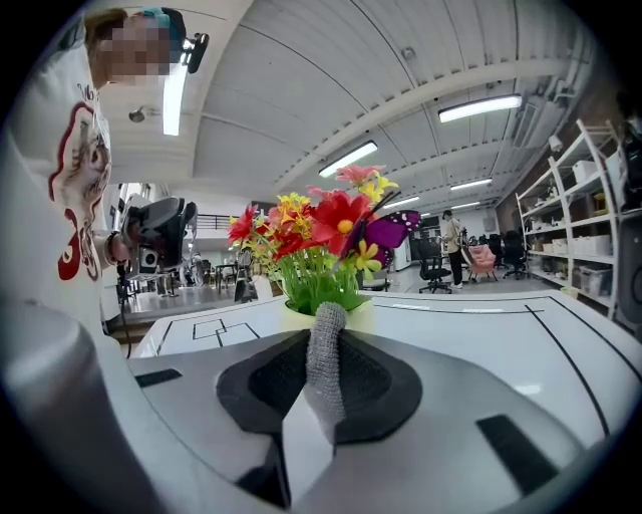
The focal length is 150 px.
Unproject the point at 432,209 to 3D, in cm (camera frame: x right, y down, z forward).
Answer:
(409.3, -173.1, 479.2)

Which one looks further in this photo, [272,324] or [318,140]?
[318,140]

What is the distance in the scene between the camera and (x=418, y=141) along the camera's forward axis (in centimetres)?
221.7

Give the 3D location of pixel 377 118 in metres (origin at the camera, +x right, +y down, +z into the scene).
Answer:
(0.773, -1.937, 1.638)

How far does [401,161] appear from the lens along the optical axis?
294.9 cm

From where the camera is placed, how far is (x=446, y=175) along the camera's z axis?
11.143 ft

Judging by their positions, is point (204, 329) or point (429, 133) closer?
point (204, 329)

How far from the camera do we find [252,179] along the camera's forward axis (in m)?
3.224

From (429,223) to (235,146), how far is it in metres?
6.276

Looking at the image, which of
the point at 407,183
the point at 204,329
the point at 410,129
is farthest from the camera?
the point at 407,183

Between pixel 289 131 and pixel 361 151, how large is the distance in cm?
120.4

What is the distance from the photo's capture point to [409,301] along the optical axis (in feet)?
1.149

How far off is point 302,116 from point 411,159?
2.608 metres

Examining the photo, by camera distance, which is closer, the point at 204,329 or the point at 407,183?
the point at 204,329

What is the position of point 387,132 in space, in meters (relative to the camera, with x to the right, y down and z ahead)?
(1.124, -2.152, 2.079)

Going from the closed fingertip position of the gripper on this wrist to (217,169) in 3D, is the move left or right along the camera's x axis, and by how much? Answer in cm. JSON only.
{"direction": "left", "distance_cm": 220.1}

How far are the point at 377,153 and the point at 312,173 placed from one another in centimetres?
153.9

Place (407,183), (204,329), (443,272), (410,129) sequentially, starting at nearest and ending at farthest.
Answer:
(204,329) → (410,129) → (443,272) → (407,183)

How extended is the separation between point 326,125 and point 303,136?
0.425 m

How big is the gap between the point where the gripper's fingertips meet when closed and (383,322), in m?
0.212

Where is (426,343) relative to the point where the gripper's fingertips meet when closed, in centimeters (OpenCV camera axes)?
(15.5, 7.3, 6.6)

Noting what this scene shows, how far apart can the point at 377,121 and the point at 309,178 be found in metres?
2.202

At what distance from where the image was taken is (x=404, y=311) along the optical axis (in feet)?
0.968

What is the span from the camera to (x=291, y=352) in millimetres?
79

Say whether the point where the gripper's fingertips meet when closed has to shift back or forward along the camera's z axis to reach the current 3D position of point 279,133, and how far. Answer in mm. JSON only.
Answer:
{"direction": "forward", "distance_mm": 1888}

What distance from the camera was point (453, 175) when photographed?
3329mm

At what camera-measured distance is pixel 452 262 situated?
2.729 m
